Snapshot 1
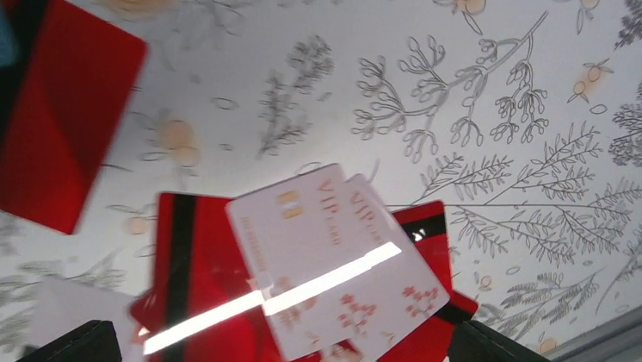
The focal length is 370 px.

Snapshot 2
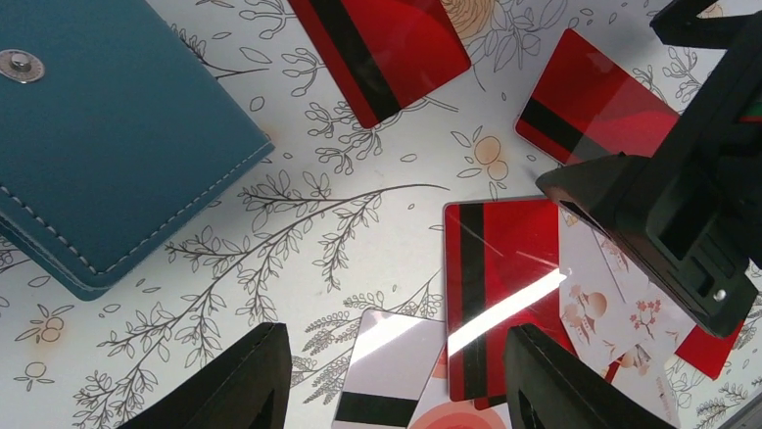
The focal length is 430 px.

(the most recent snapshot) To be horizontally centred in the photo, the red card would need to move left.
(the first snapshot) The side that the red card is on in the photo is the left.
